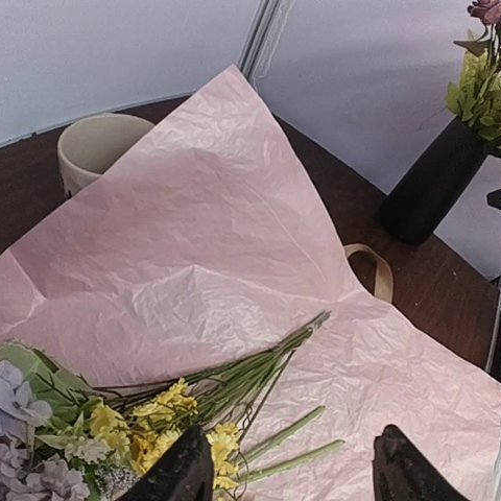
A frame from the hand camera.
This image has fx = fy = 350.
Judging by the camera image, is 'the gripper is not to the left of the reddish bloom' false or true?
false
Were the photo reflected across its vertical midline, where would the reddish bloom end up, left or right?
left
